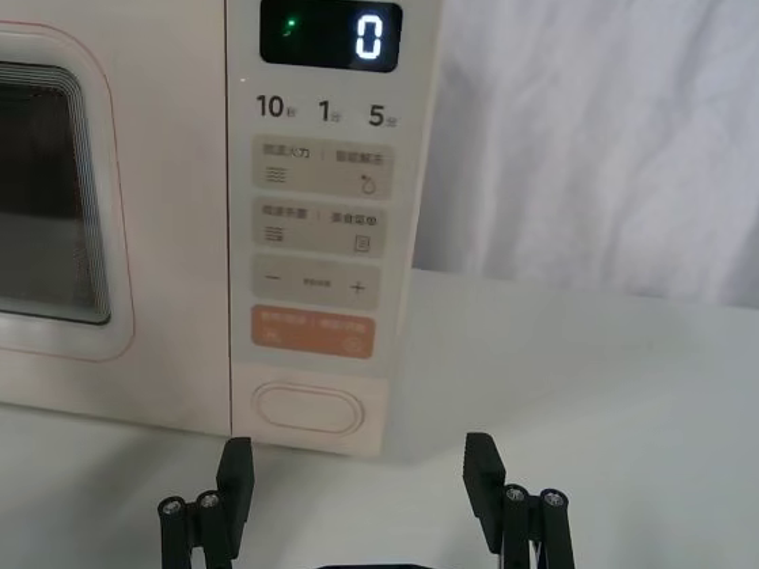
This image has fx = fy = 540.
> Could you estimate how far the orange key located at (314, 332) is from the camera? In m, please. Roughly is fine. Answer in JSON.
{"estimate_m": 0.25}
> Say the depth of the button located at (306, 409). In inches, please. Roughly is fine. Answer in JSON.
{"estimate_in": 11}
